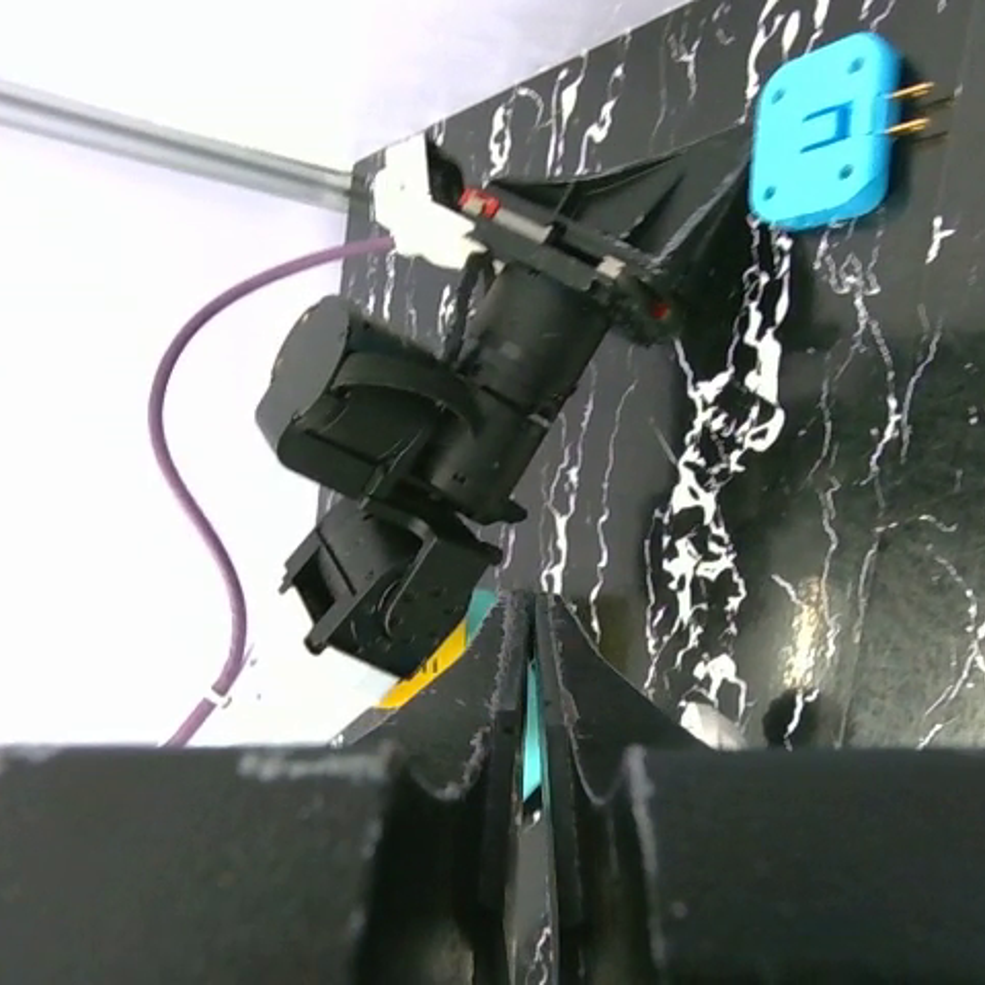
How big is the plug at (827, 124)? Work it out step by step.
Physical size: about 6.9 cm
Endpoints: (820, 226), (833, 42)
Size in pixels = sqrt((833 - 820)^2 + (226 - 42)^2) = 184 px
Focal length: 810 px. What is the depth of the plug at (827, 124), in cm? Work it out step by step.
Distance = focal length * physical size / size in pixels = 810 * 6.9 / 184 = 30.4 cm
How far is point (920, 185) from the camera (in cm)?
29.3
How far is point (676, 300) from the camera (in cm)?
34.9
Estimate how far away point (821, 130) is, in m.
0.311
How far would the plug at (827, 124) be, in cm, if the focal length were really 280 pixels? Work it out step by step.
Distance = focal length * physical size / size in pixels = 280 * 6.9 / 184 = 10.5 cm
